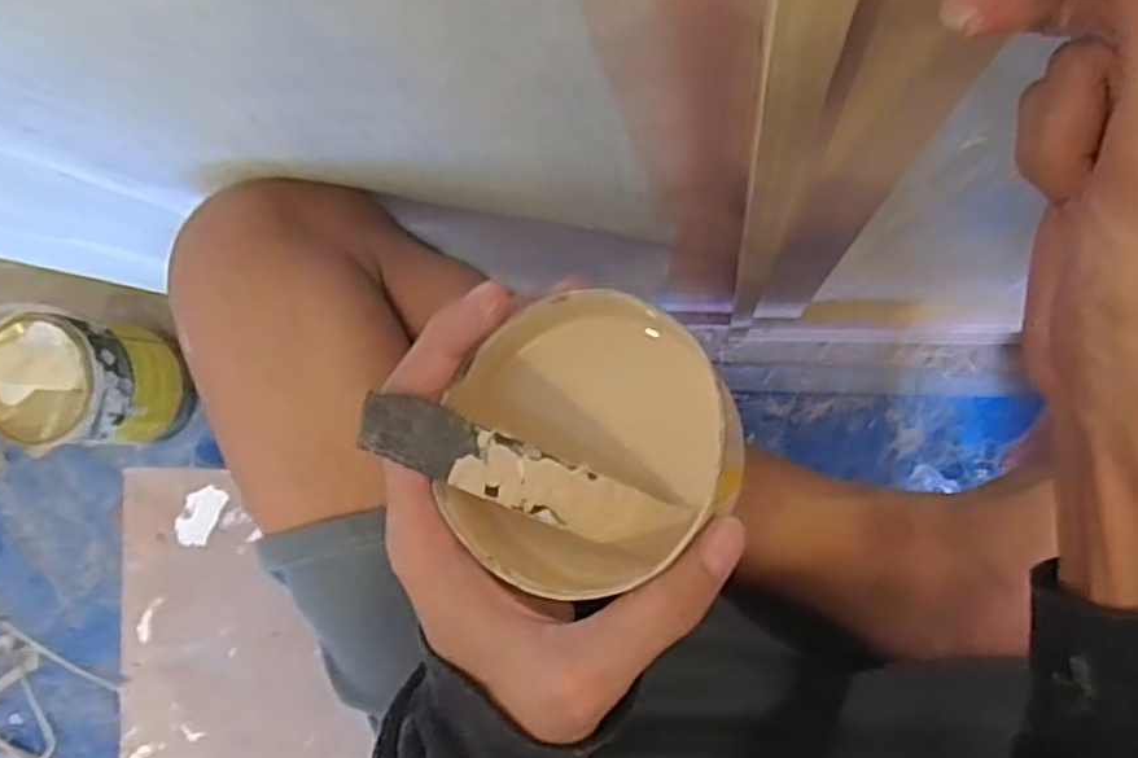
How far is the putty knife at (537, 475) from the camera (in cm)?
24.5
